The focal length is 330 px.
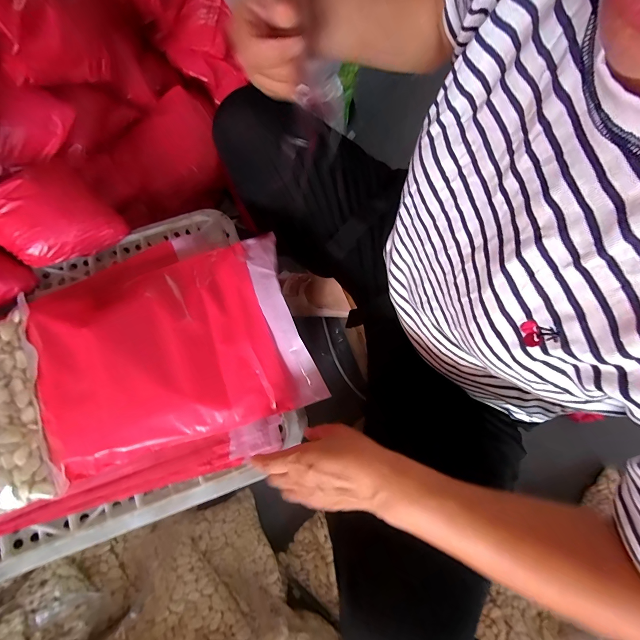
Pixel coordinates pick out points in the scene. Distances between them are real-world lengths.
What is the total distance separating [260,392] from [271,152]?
0.314m

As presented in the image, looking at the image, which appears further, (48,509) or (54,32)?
(54,32)

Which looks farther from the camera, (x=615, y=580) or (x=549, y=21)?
(x=615, y=580)

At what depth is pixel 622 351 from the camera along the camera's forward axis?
0.167 m

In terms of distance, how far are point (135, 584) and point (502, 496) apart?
2.094ft

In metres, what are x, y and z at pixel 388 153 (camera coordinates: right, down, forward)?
(0.233, -0.562, 1.108)

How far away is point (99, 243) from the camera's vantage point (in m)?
0.491

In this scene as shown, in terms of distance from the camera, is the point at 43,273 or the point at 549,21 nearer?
the point at 549,21

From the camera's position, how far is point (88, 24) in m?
0.558

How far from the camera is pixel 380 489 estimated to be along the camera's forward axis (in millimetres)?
286

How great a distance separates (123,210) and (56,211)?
144mm

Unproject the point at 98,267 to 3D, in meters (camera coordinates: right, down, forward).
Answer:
(-0.338, -0.080, 0.501)

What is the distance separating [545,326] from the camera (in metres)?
0.201

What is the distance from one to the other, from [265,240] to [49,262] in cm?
32.2

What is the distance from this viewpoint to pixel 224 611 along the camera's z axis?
51.9 cm

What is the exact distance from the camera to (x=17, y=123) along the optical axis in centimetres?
43.8

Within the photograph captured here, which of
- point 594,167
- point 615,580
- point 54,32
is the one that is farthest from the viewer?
point 54,32

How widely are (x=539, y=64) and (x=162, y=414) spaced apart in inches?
16.98

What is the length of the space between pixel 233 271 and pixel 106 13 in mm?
550

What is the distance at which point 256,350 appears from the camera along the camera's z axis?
398 mm

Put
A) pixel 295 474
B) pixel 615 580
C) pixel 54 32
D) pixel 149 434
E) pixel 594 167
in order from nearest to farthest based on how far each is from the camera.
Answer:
pixel 594 167 → pixel 615 580 → pixel 295 474 → pixel 149 434 → pixel 54 32

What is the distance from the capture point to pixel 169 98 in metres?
0.653

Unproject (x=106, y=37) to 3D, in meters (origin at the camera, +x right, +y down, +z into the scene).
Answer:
(-0.384, -0.508, 0.590)
